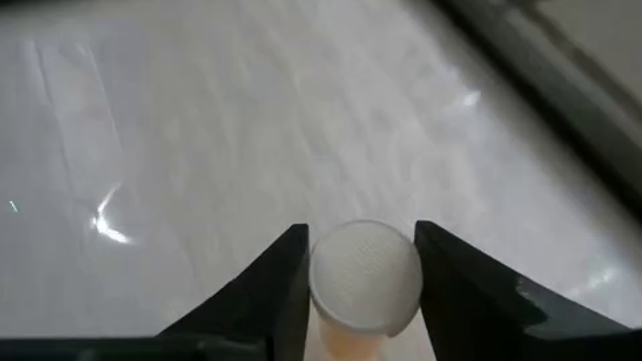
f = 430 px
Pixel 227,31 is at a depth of 229 mm.
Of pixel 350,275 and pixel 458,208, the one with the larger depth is pixel 458,208.
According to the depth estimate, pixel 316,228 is 173 mm from the camera.
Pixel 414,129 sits 199 mm from the camera.
